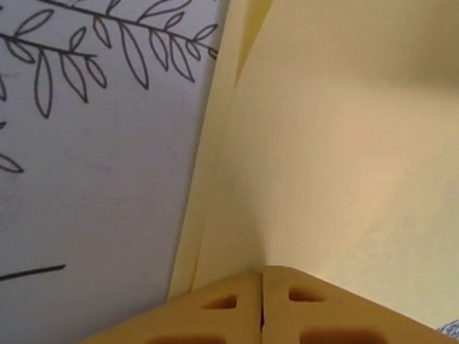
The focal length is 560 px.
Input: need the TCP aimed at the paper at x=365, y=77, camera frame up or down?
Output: up
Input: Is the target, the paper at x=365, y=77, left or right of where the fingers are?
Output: right
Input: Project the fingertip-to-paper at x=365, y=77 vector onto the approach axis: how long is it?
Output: 14 mm
